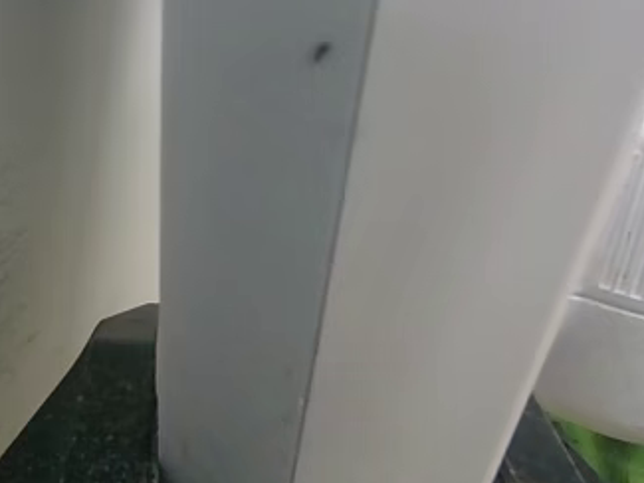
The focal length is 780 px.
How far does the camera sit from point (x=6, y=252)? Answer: Approximately 9.8 cm.
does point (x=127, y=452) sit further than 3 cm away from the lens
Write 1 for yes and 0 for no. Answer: 1
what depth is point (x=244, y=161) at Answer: Approximately 5.1 cm.
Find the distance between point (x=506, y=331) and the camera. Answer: Approximately 5.6 cm.
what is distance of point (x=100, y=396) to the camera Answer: Approximately 6.9 cm.
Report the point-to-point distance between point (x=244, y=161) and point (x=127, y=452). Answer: Approximately 2.8 cm.
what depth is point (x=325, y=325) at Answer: Approximately 5.3 cm.
